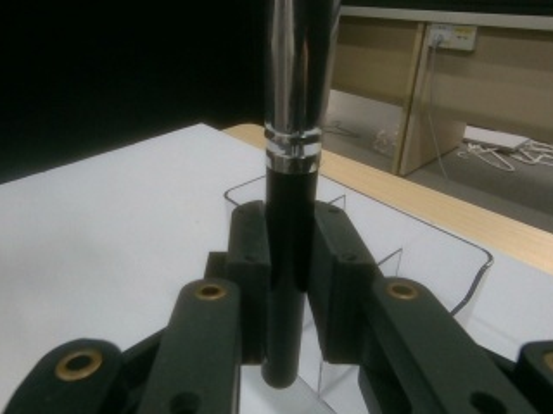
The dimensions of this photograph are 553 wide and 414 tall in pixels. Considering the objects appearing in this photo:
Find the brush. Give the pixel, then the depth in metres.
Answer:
(292,214), 0.077 metres

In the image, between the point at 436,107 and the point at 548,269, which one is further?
the point at 436,107

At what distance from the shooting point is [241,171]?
0.463 metres

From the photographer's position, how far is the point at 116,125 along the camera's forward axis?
2.619 feet

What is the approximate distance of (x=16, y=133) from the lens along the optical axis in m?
0.647

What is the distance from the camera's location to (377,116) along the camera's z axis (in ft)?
7.046

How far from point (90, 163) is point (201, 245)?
0.244 meters

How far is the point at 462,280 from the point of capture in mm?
186

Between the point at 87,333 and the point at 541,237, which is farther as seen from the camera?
the point at 541,237

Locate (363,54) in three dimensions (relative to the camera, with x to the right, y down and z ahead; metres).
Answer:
(0.387, -0.683, 1.701)

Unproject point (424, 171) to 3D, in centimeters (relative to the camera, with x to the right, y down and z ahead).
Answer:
(74.0, -17.8, 194.1)

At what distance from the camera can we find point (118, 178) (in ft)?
1.467

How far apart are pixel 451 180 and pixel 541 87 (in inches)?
23.71

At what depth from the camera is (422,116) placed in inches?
65.76

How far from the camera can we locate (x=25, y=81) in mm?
629

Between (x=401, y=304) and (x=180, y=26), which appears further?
(x=180, y=26)

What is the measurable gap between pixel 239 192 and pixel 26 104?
62.5 centimetres

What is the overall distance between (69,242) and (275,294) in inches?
12.63
